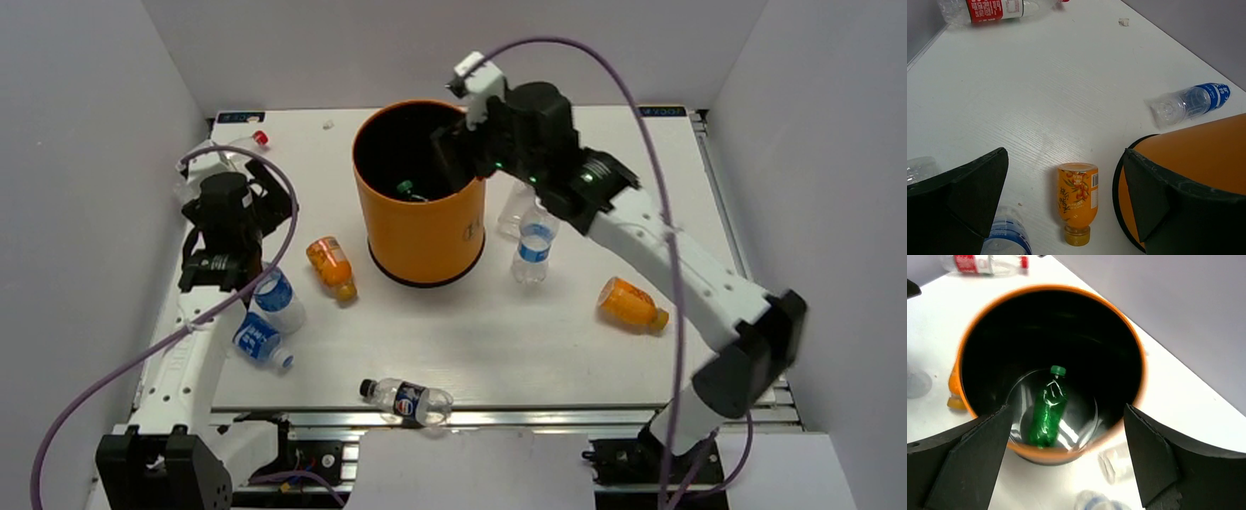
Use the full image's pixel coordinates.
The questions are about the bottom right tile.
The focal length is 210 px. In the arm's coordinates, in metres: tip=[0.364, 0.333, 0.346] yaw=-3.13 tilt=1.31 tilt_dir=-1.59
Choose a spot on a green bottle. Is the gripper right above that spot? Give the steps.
Green bottle: pixel (1046, 411)
Spot straight below the gripper: (1053, 454)
Gap right in the image: about -0.020 m
Gap up in the image: about 0.081 m
Image right, in the arm's axes = (cos(yaw), sin(yaw)) = (cos(-3.13), sin(-3.13)) = (-1.000, -0.012)
Image up, in the arm's axes = (-sin(yaw), cos(yaw)) = (0.012, -1.000)
Move = gap right * image right + gap up * image up = -0.020 * (-1.000, -0.012) + 0.081 * (0.012, -1.000) = (0.021, -0.081) m
Goal = tip + move = (0.364, 0.333) + (0.021, -0.081) = (0.385, 0.252) m
Length of the move = sqrt(0.021^2 + (-0.081)^2) = 0.084 m
Lined up (within 0.02 m)? 0.084 >= 0.02, so no
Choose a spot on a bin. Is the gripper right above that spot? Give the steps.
Bin: pixel (1140, 369)
Spot straight below the gripper: (1053, 454)
Gap right in the image: about 0.096 m
Gap up in the image: about 0.079 m
Image right, in the arm's axes = (cos(yaw), sin(yaw)) = (cos(-3.13), sin(-3.13)) = (-1.000, -0.012)
Image up, in the arm's axes = (-sin(yaw), cos(yaw)) = (0.012, -1.000)
Move = gap right * image right + gap up * image up = 0.096 * (-1.000, -0.012) + 0.079 * (0.012, -1.000) = (-0.095, -0.080) m
Goal = tip + move = (0.364, 0.333) + (-0.095, -0.080) = (0.269, 0.253) m
Length of the move = sqrt((-0.095)^2 + (-0.080)^2) = 0.124 m
Lined up (within 0.02 m)? 0.124 >= 0.02, so no
